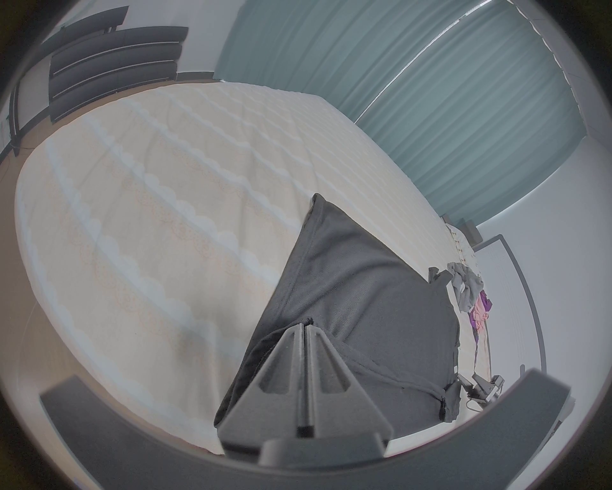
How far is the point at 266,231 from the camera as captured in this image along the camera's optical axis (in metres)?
0.187

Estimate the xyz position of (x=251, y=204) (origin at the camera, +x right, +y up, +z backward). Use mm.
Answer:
(-65, 49, -192)

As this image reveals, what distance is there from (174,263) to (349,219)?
0.829 feet

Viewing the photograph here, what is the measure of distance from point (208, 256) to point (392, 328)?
268 millimetres

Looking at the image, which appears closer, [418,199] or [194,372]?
[194,372]

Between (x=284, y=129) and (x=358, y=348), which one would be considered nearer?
(x=358, y=348)

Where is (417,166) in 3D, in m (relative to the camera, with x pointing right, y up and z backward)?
(1.051, 0.736, -1.275)

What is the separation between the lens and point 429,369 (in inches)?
8.85

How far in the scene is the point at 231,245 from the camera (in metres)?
0.156

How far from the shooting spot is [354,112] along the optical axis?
116.5cm

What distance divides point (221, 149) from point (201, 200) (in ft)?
0.349

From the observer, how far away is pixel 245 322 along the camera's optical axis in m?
0.132

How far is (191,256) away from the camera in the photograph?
0.130m

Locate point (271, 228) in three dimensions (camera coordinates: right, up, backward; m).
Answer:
(-0.040, 0.019, -0.192)

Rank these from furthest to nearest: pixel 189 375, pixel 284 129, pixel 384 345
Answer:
1. pixel 284 129
2. pixel 384 345
3. pixel 189 375

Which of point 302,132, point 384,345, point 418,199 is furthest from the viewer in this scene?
point 418,199

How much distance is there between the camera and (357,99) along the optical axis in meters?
1.081

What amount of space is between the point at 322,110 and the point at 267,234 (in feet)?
2.841

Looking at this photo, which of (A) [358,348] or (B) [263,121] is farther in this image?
(B) [263,121]

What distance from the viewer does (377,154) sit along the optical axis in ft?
2.718

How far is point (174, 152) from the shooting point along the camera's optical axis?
16.0 cm

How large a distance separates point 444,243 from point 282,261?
105.4 cm

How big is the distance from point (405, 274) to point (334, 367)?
33.1 centimetres
